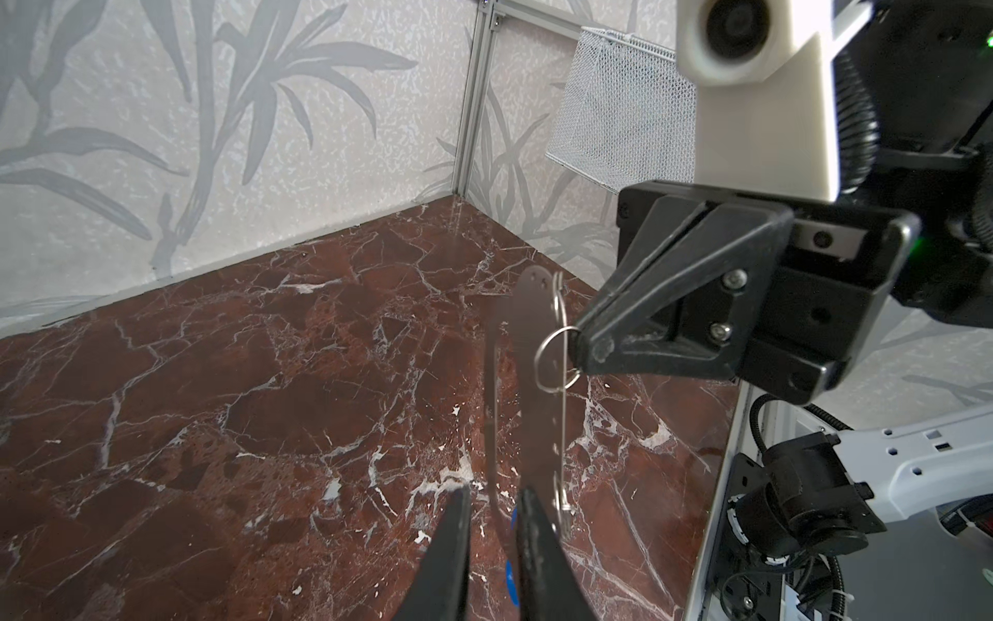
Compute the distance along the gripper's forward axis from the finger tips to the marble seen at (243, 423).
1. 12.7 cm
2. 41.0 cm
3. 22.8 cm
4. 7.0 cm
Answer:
3. 22.8 cm
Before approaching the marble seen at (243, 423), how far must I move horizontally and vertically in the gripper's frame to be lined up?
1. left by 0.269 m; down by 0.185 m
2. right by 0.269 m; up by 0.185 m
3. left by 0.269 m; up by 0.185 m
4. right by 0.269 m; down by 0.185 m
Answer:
1. left by 0.269 m; down by 0.185 m
